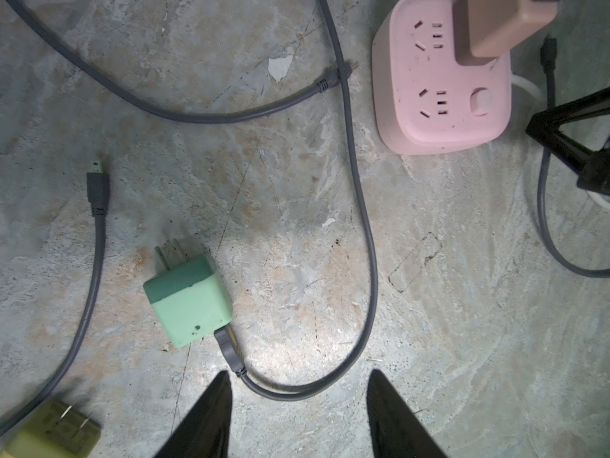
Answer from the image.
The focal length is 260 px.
From the camera's view, does the dull pink-brown adapter at column 499, row 28 add to the count of things on the gripper's left side?
no

Shifting the gripper to the camera's right: is that moving closer to the dull pink-brown adapter at column 499, row 28?
yes

If the mint-green cube-shaped wall adapter at column 190, row 305 and the yellow wall adapter at column 52, row 436 are sorted by x with reverse=True, which ends up last, the mint-green cube-shaped wall adapter at column 190, row 305 or the yellow wall adapter at column 52, row 436?
the yellow wall adapter

Should someone who says the mint-green cube-shaped wall adapter at column 190, row 305 appears right of the gripper in the wrist camera view be corrected?
yes

Scanning the photo from top to bottom, which of the dull pink-brown adapter at column 499, row 28 or the yellow wall adapter at column 52, row 436 would you reach last?
the yellow wall adapter

If the image is covered over from the top downward, is the yellow wall adapter at column 52, row 436 hidden before the dull pink-brown adapter at column 499, row 28?
no

